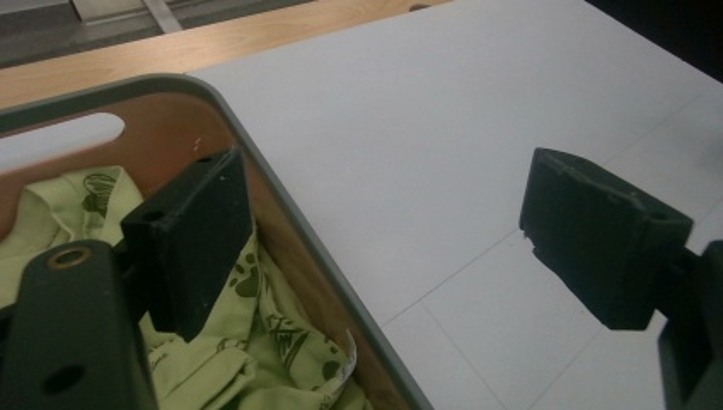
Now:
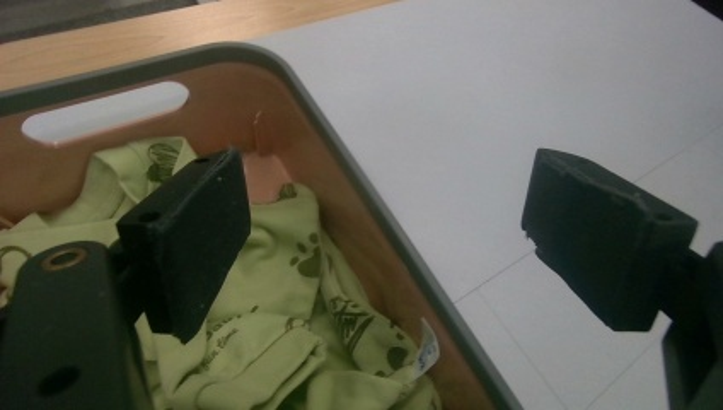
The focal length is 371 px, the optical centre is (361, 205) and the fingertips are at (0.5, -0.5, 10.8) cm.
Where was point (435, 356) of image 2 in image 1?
[353, 365]
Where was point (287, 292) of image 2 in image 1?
[224, 314]
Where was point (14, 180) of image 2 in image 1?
out of view
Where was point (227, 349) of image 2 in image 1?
[155, 373]
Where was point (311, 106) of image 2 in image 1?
[239, 132]
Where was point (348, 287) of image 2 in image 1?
[285, 305]
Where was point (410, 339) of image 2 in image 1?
[342, 352]
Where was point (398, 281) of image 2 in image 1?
[330, 295]
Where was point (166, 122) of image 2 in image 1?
[102, 152]
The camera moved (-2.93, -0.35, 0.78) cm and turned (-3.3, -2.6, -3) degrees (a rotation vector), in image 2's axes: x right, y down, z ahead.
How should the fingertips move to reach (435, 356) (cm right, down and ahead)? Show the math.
Same point in image 1: (353, 365)
Lens distortion: small
Corrected for the turn = (353, 365) rotated by (3.3, 2.6, 3) degrees = (362, 340)
Shift in x = 362 - 435 = -73 px
Pixels from centre = 362 - 361 = 1 px
Depth = (focal length * move right - pixels from centre * move ahead) / shift = (371 * (-2.93) - 1 * 0.78) / (-73) = (-1087.03 - 0.78) / (-73) = -1087.81 / (-73) = 14.9 cm
Right of the camera = (x - centre x) * depth / focal length = (435 - 361) * 14.9 / 371 = 3.0 cm
Down from the camera = (y - centre y) * depth / focal length = (356 - 205) * 14.9 / 371 = 6.1 cm
Offset = (right, down, depth) - fingertips = (3.0, 6.1, 14.9) - (0.5, -0.5, 10.8) = (2.5, 6.6, 4.1) cm
Is that point where the fingertips would close? no
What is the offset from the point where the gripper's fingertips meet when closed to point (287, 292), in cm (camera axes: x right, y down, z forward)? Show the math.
Same point in image 1: (224, 314)
Lens distortion: small
Corrected for the turn = (224, 314) rotated by (3.3, 2.6, 3) degrees = (240, 283)
Shift in x = 240 - 287 = -47 px
Pixels from centre = 240 - 361 = -121 px
Depth = (focal length * move right - pixels from centre * move ahead) / shift = (371 * (-2.93) - (-121) * 0.78) / (-47) = (-1087.03 - (-94.38)) / (-47) = -992.65 / (-47) = 21.1 cm
Right of the camera = (x - centre x) * depth / focal length = (287 - 361) * 21.1 / 371 = -4.2 cm
Down from the camera = (y - centre y) * depth / focal length = (292 - 205) * 21.1 / 371 = 4.9 cm
Offset = (right, down, depth) - fingertips = (-4.2, 4.9, 21.1) - (0.5, -0.5, 10.8) = (-4.7, 5.4, 10.3) cm
Is that point where the fingertips would close? no
